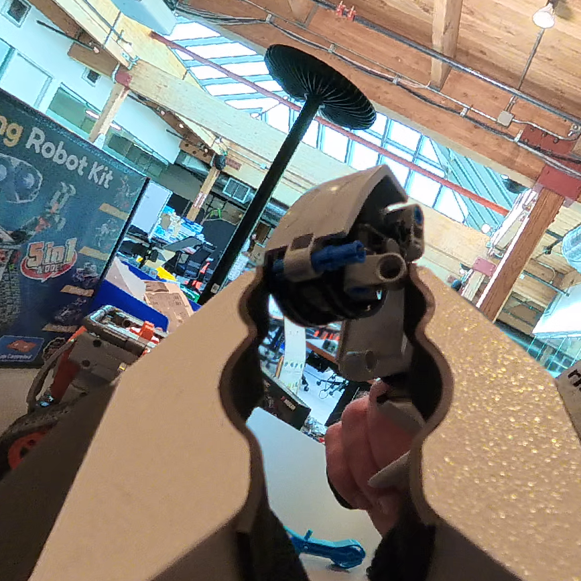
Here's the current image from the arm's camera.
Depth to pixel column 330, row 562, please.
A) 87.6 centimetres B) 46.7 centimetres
B

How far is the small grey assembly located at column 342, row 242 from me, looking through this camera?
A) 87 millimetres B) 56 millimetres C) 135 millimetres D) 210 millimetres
C

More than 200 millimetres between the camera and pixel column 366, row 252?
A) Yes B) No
B

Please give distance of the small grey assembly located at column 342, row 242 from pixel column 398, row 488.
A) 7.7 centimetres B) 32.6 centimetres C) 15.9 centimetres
C

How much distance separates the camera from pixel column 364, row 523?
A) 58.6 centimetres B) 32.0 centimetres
A

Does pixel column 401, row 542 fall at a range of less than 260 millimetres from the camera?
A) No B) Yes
B

